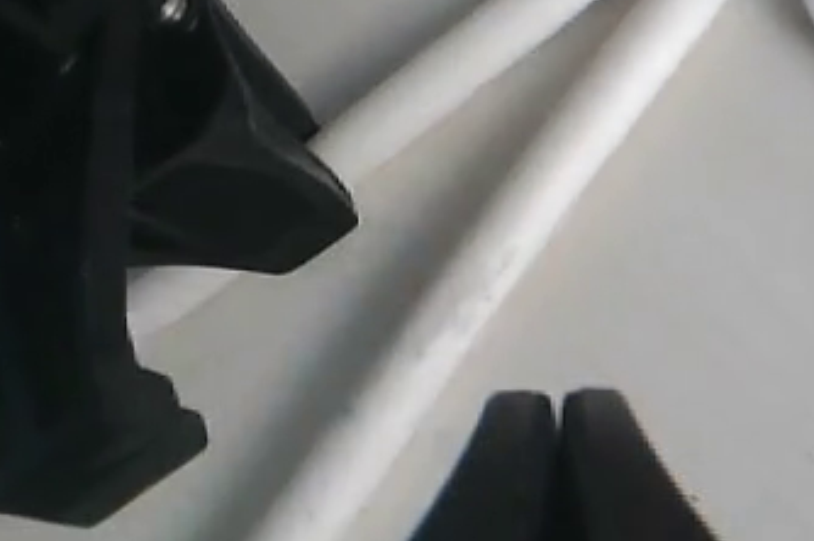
gap fingertips the free drumstick at (527, 222) - 0.13 m
